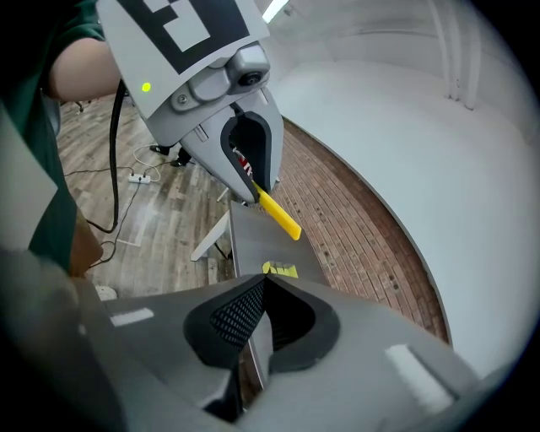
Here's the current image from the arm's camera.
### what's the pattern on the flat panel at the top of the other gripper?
black and white blocky marker

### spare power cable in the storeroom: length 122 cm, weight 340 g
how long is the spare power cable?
the spare power cable is 122 cm long.

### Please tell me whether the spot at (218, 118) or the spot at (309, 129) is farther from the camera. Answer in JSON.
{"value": "spot at (309, 129)"}

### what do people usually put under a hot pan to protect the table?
a trivet or heat mat

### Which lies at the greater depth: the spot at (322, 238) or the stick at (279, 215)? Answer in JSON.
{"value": "spot at (322, 238)"}

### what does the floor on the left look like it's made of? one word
wood

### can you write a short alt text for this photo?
a wide-angle view of a grey gripper holding a thin yellow object above a narrow table.

